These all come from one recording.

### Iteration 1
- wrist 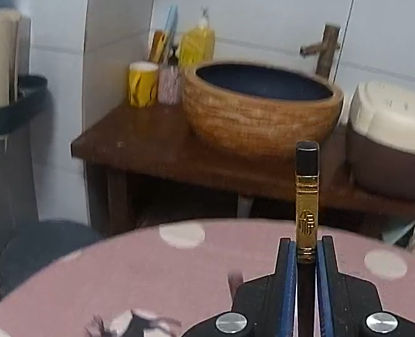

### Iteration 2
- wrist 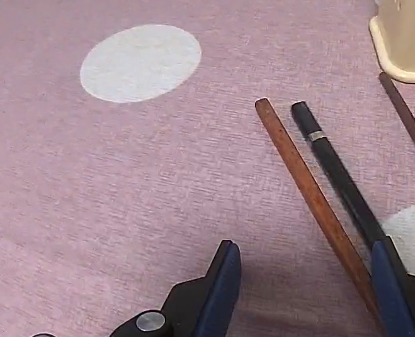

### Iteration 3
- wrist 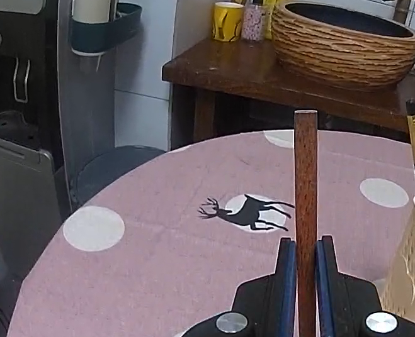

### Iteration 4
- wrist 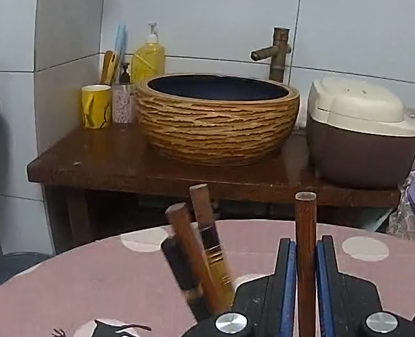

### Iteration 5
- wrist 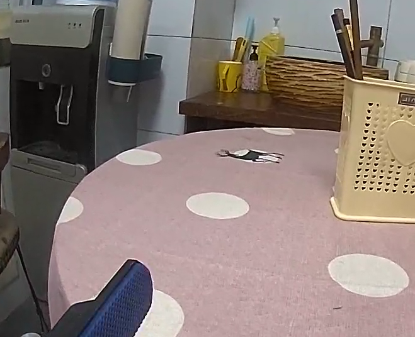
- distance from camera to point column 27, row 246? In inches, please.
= 45.9
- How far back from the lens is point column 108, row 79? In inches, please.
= 38.4
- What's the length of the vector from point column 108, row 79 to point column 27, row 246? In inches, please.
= 24.4
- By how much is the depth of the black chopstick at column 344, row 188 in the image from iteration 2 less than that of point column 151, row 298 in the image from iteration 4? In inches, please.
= 11.2
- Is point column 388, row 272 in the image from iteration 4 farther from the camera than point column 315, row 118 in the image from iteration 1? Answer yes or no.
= No.
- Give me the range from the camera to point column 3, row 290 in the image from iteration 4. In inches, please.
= 16.0
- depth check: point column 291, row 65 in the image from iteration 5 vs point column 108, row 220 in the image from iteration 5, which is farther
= point column 291, row 65 in the image from iteration 5
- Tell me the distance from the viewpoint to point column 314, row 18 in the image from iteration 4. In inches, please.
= 41.0
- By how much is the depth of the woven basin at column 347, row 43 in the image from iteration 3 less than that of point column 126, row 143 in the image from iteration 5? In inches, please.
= 17.9
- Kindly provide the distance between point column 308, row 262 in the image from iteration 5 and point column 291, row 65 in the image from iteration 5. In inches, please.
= 31.3
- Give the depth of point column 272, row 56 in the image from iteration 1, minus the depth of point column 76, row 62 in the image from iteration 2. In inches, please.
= 35.1
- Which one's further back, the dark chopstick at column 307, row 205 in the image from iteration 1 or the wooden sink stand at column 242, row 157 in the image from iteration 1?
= wooden sink stand
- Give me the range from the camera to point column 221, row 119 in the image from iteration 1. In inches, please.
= 30.8
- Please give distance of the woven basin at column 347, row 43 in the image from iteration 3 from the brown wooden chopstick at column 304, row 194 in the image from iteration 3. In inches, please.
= 28.4
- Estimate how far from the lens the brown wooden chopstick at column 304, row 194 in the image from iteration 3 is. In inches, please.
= 4.2
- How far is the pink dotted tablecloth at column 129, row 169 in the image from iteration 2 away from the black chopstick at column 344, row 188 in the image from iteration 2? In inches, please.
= 3.5
